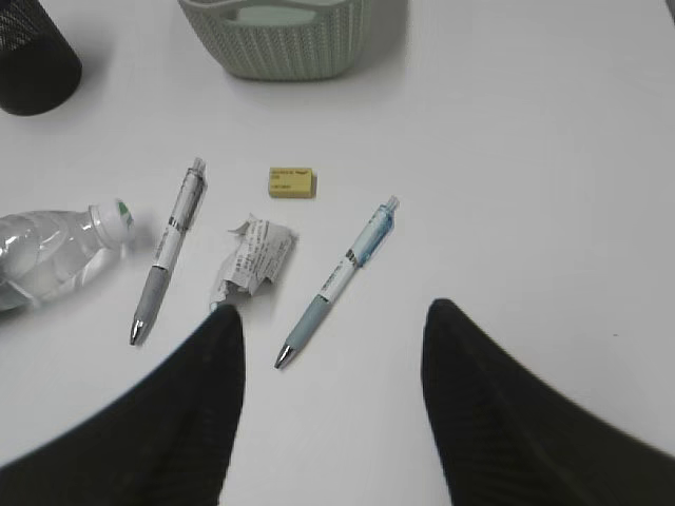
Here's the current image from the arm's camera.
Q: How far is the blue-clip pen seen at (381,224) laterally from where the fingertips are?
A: Best guess: 1.5 in to the right.
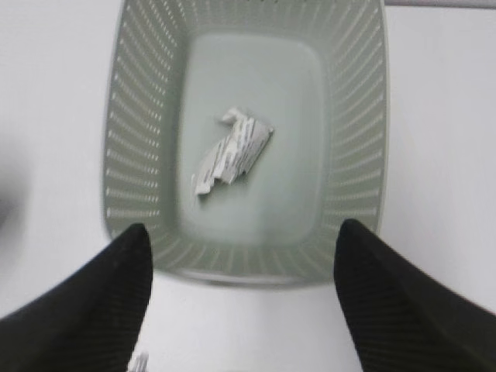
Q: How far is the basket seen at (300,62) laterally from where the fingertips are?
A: Best guess: 1.8 in to the right.
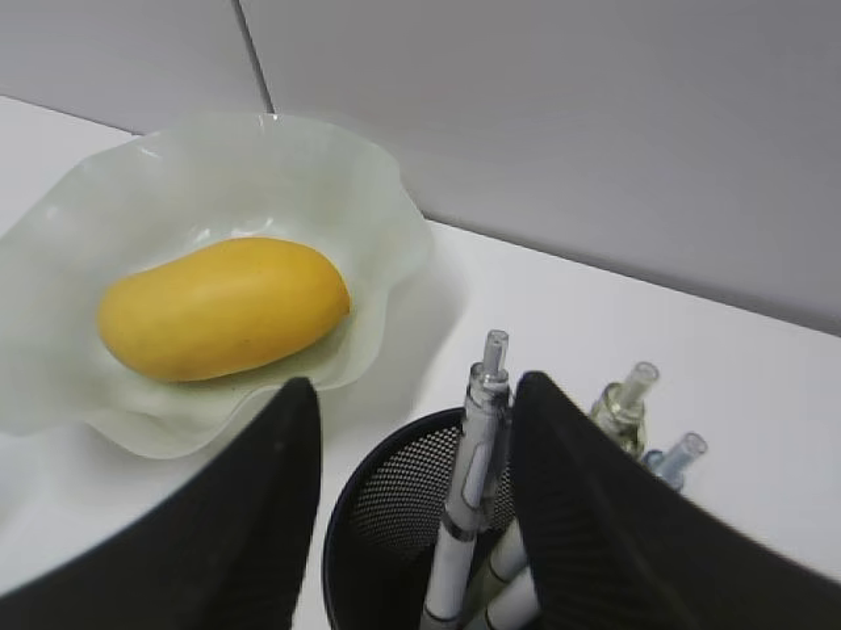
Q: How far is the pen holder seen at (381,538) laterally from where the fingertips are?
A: Best guess: 0.4 in to the left.
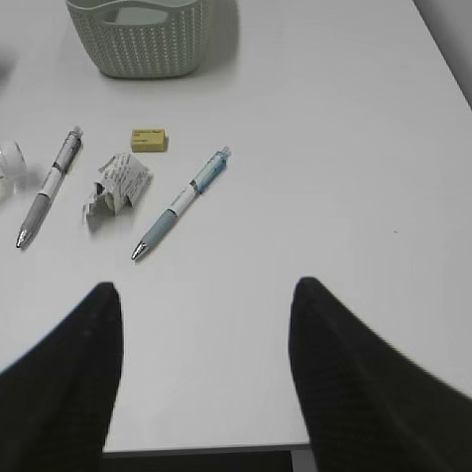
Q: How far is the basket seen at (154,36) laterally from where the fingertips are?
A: Best guess: 1.8 in to the left.
